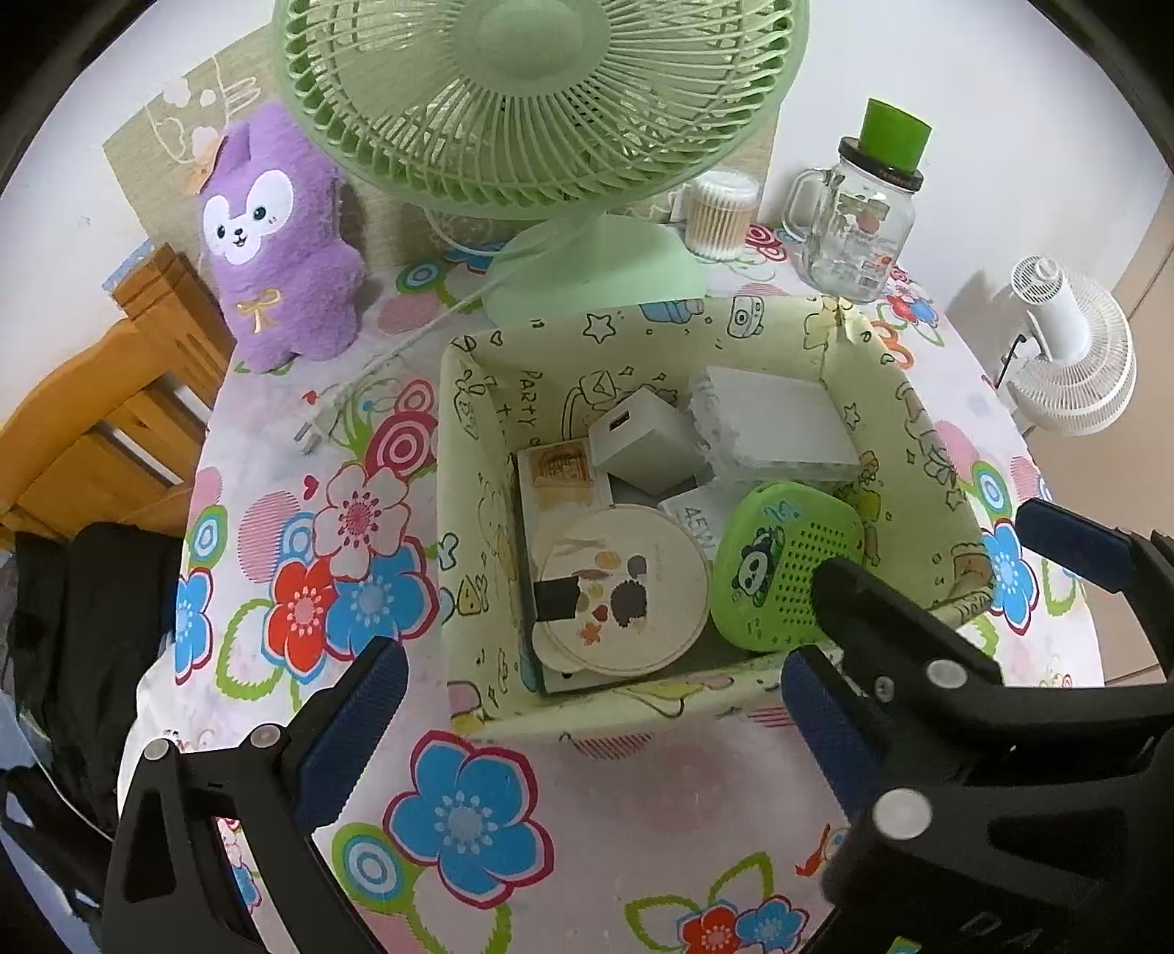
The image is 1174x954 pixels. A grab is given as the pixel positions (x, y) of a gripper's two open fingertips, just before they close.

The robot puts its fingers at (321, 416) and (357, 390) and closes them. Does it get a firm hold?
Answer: No

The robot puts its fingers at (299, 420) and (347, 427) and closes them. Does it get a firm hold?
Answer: Yes

